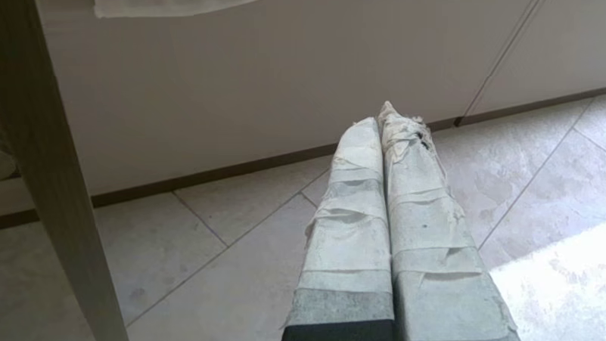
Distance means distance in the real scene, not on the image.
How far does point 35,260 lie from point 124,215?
15.3 centimetres

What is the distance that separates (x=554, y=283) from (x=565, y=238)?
0.127m

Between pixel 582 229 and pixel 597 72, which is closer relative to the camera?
pixel 582 229

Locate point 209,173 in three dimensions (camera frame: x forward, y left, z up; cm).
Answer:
(96.1, 18.0, -0.6)

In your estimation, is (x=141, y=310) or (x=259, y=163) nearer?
(x=141, y=310)

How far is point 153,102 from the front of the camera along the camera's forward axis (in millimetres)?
744

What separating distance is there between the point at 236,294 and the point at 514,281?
0.535 meters

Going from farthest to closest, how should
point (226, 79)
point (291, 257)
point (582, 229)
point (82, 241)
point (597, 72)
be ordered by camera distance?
point (597, 72)
point (582, 229)
point (291, 257)
point (226, 79)
point (82, 241)

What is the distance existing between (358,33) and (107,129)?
41.8 cm

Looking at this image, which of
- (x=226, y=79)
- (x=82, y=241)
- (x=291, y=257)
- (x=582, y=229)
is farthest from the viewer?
(x=582, y=229)

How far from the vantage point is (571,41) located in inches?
40.64

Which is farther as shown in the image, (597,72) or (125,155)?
(597,72)

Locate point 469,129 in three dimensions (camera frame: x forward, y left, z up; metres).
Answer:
(1.162, -0.408, 0.100)

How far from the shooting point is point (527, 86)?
44.49 inches

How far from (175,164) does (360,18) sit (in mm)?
413

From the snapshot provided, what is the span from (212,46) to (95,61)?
0.153m

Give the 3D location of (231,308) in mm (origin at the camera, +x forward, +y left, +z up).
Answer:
(834, 119, -231)

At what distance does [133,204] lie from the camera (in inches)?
36.33

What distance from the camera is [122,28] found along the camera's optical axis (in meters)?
0.626

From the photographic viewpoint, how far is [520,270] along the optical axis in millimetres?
946

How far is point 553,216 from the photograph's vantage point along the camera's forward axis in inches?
41.13

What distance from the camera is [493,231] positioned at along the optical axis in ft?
3.268

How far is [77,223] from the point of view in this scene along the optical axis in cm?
19.2
